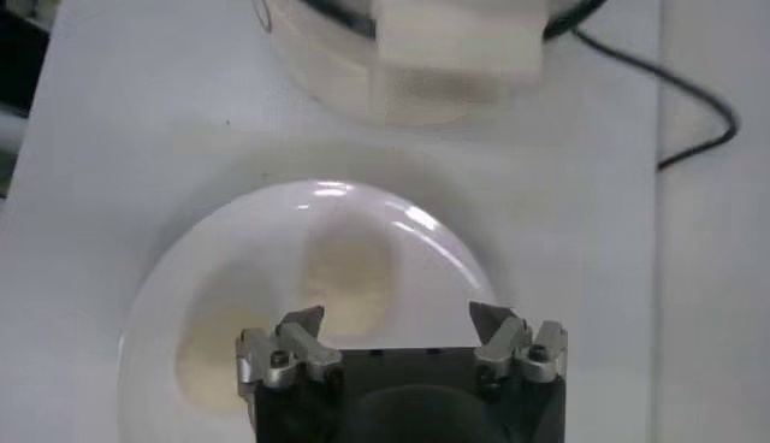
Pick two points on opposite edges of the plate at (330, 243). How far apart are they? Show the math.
Real size ≈ 28.1 cm
Edges: (119, 373), (449, 232)
Size in the image = √((449 - 119)² + (373 - 232)²) = 359 px
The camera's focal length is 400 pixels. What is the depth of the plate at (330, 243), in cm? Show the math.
Distance from the camera = focal length × real size / size in the image = 400 × 28.1 / 359 = 31.3 cm
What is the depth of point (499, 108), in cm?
39.7
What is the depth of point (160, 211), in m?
0.339
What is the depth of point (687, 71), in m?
0.431
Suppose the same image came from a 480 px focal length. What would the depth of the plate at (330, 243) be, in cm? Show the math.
Distance from the camera = focal length × real size / size in the image = 480 × 28.1 / 359 = 37.6 cm
